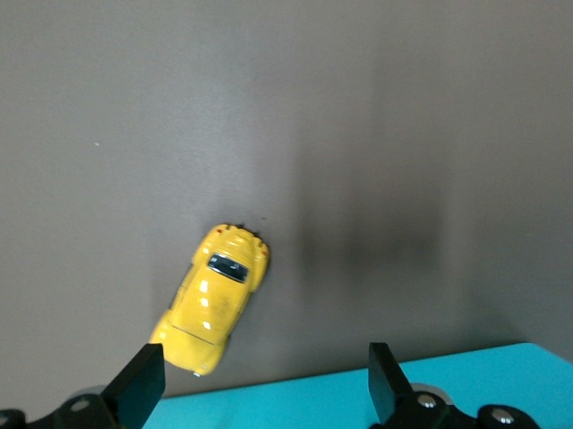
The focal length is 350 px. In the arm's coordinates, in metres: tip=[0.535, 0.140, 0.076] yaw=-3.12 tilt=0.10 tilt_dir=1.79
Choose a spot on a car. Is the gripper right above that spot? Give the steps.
Car: pixel (212, 298)
Spot straight below the gripper: (272, 285)
Offset right in the picture ≈ -0.035 m
Offset up in the picture ≈ 0.007 m, ignoring height (the point only appears below the landing spot because of the viewpoint)
Picture right, in the arm's axes = (cos(yaw), sin(yaw)) = (cos(-3.12), sin(-3.12)) = (-1.000, -0.022)
Picture up, in the arm's axes = (-sin(yaw), cos(yaw)) = (0.022, -1.000)
Move = offset right · picture right + offset up · picture up = -0.035 · (-1.000, -0.022) + 0.007 · (0.022, -1.000) = (0.035, -0.006) m
Goal = tip + move = (0.535, 0.140) + (0.035, -0.006) = (0.570, 0.134) m
Distance to move = √(0.035² + (-0.006)²) = 0.036 m
Lined up (within 0.02 m)? 0.036 ≥ 0.02, so no
